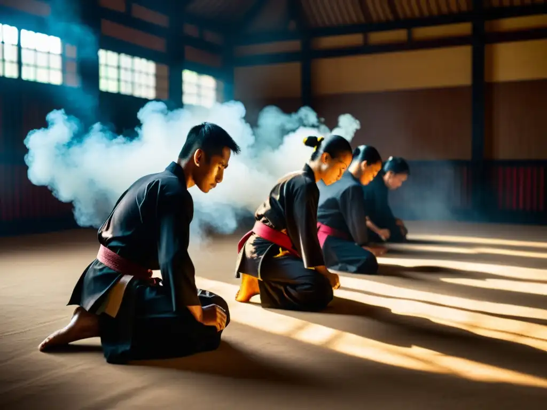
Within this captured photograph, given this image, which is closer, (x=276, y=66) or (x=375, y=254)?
(x=375, y=254)

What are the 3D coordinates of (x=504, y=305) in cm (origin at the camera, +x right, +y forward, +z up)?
(133, 318, -58)

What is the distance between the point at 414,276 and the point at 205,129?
93.9 inches

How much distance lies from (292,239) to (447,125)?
6433 mm

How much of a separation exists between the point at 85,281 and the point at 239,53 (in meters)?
8.46

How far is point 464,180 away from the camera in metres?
8.54

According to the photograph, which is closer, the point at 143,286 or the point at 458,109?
the point at 143,286

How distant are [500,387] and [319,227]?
2517mm

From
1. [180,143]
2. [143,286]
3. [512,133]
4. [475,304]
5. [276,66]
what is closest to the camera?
[143,286]

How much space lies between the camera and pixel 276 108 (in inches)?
393

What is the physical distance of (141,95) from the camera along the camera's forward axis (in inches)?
332

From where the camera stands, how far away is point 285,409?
1.76 metres

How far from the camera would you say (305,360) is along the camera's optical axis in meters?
2.24

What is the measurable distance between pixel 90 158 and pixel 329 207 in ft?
11.0

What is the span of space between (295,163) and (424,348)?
615cm

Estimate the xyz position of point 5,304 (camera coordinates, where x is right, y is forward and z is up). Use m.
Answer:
(-1.52, 3.15, -0.57)

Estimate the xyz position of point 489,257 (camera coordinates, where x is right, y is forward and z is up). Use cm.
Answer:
(197, 503, -47)

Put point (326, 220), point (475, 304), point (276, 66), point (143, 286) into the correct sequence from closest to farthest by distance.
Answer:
1. point (143, 286)
2. point (475, 304)
3. point (326, 220)
4. point (276, 66)

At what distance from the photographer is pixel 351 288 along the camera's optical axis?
369 centimetres

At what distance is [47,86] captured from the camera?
6.88 meters

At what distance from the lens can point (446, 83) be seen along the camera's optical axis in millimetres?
8695

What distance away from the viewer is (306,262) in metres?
2.91

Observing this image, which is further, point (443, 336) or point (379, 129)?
point (379, 129)
